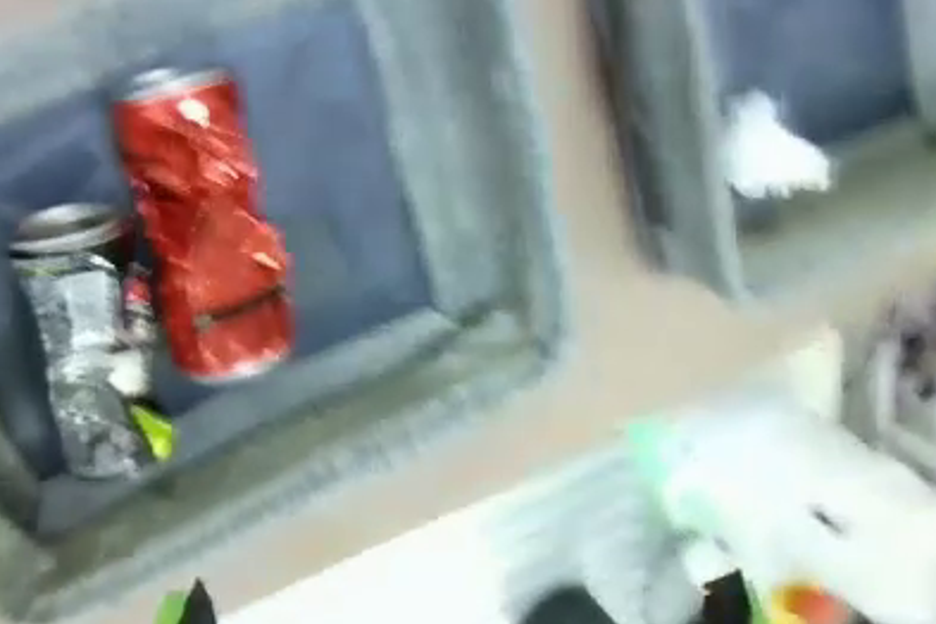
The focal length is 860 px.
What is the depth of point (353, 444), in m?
0.37
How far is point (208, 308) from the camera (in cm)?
33.8
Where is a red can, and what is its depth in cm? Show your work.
Position in the image: (222, 260)
Edge pixels: (146, 236), (257, 211)
Span in the image = sqrt((257 - 146)^2 + (236 - 211)^2) = 114 px
Actual span: about 4.6 cm
Depth = focal length * actual span / span in the image = 860 * 4.6 / 114 = 34.7 cm
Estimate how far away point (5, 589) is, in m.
0.33
